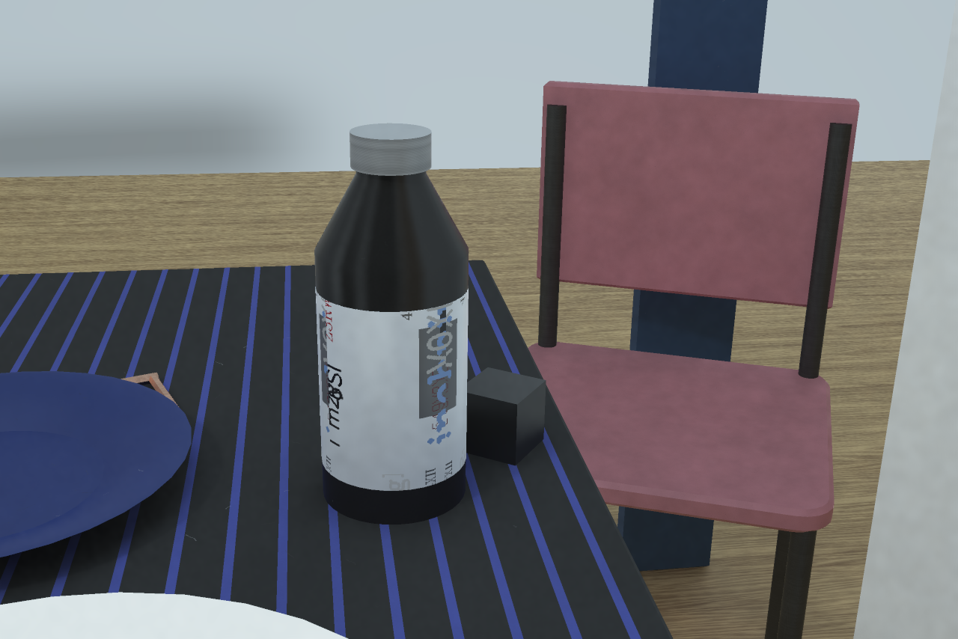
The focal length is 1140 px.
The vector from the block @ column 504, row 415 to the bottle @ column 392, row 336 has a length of 0.088 m.
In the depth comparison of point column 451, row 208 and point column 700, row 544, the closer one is point column 700, row 544.
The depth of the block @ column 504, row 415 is 0.482 m.
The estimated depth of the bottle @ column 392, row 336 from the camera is 0.413 m.
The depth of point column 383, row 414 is 0.424 m.
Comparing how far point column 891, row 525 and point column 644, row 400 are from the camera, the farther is point column 644, row 400.
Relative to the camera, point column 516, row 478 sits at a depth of 0.477 m.
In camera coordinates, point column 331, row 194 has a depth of 4.323 m.
